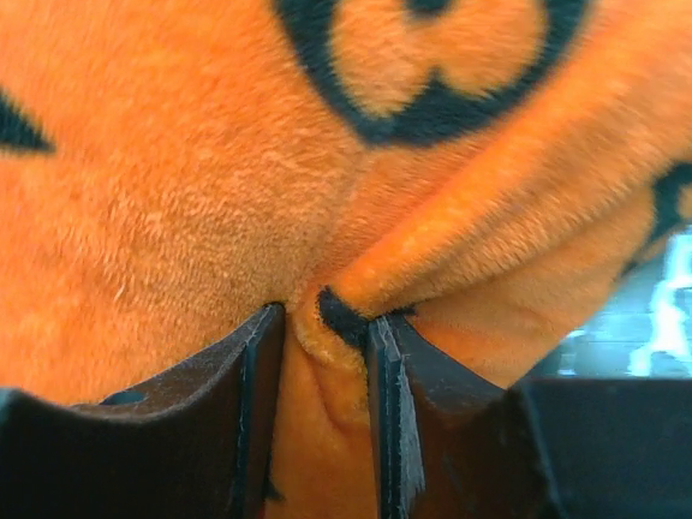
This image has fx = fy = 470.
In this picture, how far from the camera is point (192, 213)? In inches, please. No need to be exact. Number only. 5
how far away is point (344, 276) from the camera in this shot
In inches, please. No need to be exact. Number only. 5
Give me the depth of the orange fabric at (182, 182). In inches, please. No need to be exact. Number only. 5
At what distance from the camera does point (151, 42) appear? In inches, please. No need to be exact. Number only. 4
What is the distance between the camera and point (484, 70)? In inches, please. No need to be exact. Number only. 4
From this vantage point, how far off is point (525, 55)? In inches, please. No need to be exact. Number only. 4
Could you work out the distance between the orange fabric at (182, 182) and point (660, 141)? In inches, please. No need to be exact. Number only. 4
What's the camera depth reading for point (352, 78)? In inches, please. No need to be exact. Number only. 4
